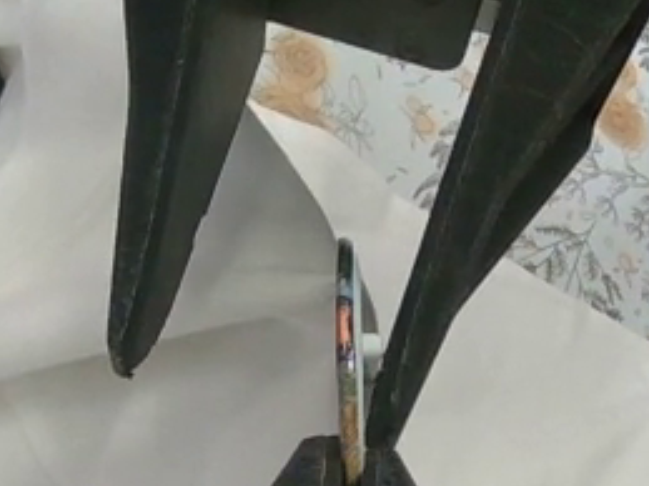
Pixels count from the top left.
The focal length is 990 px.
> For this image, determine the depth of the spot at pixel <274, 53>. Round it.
approx. 46 cm
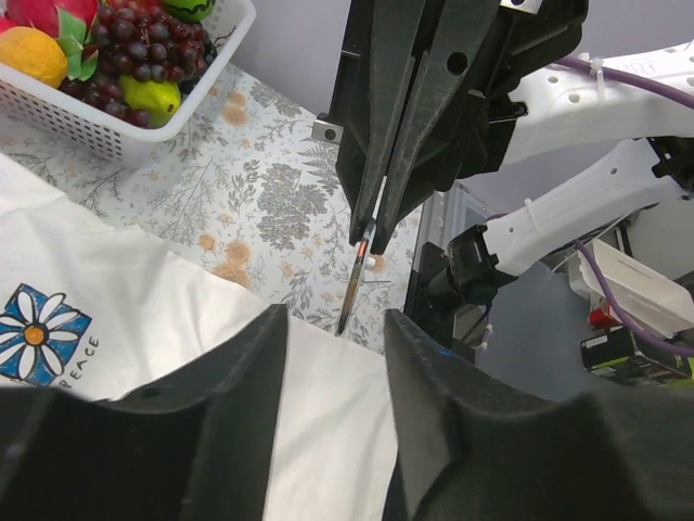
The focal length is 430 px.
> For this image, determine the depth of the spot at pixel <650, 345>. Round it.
approx. 69 cm
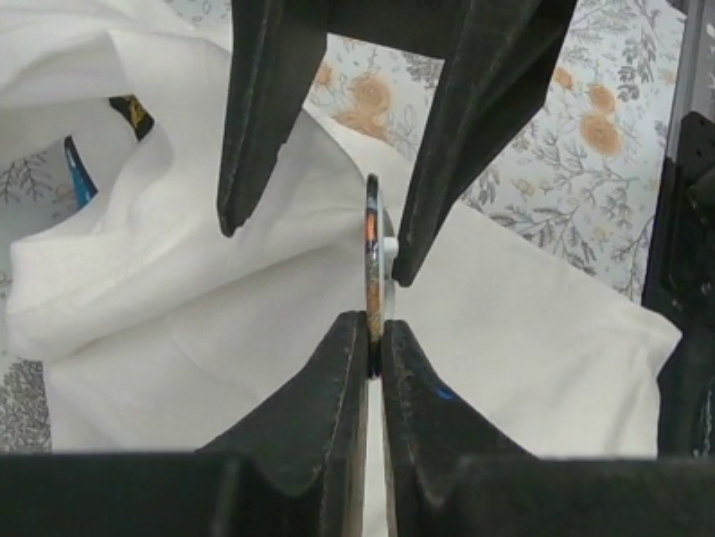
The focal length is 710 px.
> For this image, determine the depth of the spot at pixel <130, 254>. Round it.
approx. 23 cm
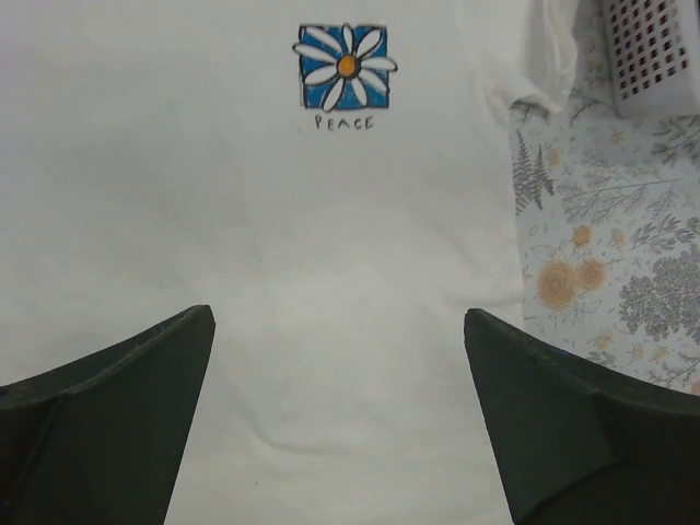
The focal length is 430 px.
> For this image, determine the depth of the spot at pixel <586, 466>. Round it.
approx. 8 cm
